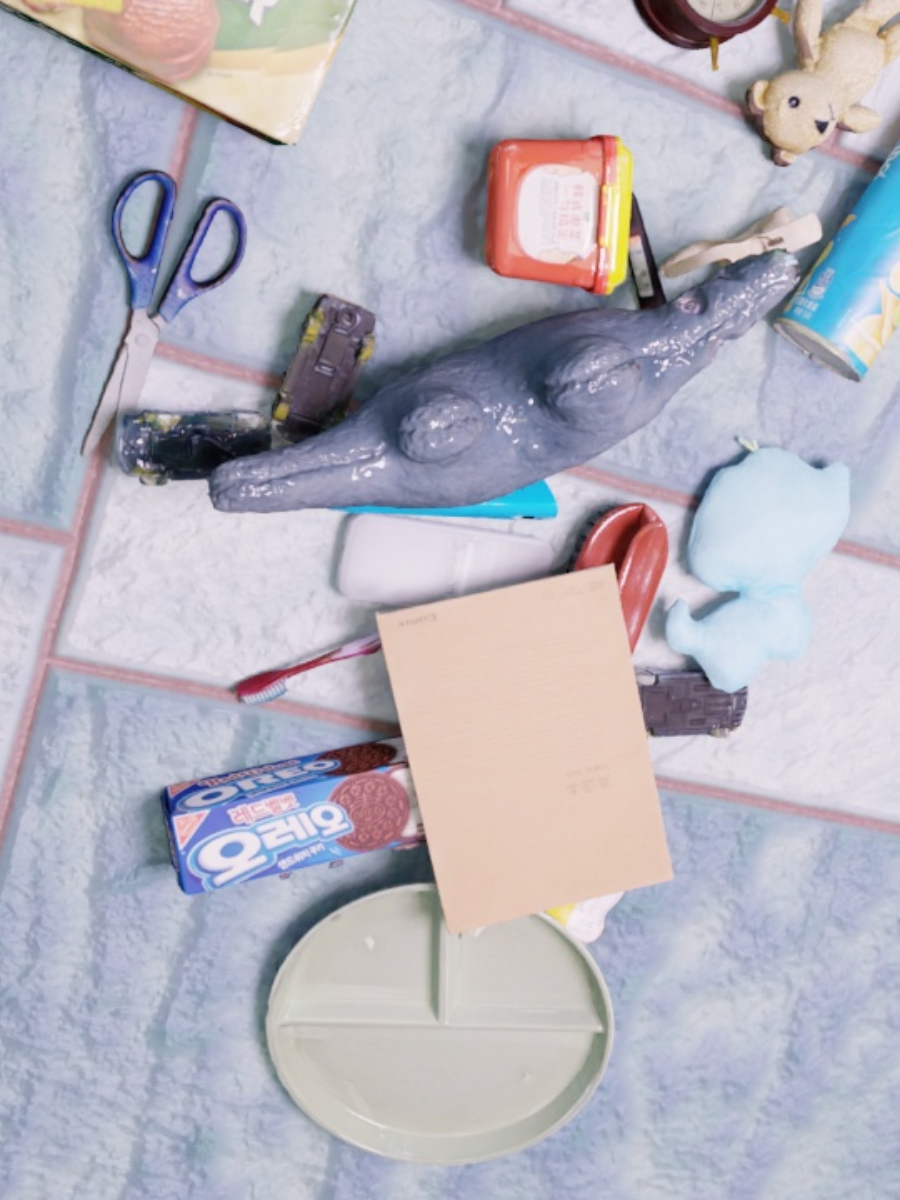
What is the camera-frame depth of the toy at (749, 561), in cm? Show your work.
Opposite edges: (788, 450), (714, 688)
Physical size across the view ≈ 16.7 cm
Size in the image = √((788 − 714)² + (688 − 450)²) = 249 px
Focal length ≈ 1530 px
Distance = focal length × physical size ÷ size in the image = 1530 × 16.7 ÷ 249 = 102.6 cm
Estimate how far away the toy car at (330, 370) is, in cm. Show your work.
Opposite edges: (335, 296), (277, 446)
Physical size across the view ≈ 9.5 cm
Size in the image = √((335 − 277)² + (446 − 296)²) = 161 px
Distance = focal length × physical size ÷ size in the image = 1530 × 9.5 ÷ 161 = 90.3 cm
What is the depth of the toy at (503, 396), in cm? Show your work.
Opposite edges: (211, 501), (795, 284)
Physical size across the view ≈ 36.3 cm
Size in the image = √((795 − 211)² + (501 − 284)²) = 623 px
Distance = focal length × physical size ÷ size in the image = 1530 × 36.3 ÷ 623 = 89.1 cm
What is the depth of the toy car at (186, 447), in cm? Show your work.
Opposite edges: (116, 447), (272, 447)
Physical size across the view ≈ 9.0 cm
Size in the image = 272 − 116 = 156 px
Distance = focal length × physical size ÷ size in the image = 1530 × 9.0 ÷ 156 = 88.3 cm
